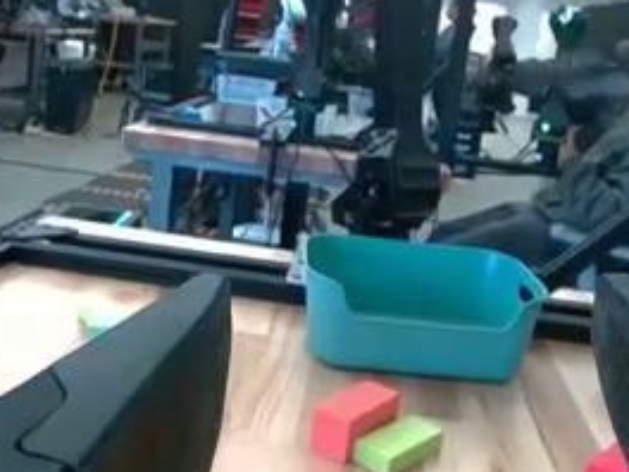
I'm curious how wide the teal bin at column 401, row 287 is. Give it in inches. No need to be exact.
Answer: 7 in
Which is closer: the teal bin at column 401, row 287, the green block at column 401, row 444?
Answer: the green block
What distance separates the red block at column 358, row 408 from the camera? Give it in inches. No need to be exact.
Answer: 20 in
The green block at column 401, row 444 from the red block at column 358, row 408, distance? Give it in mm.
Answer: 36 mm
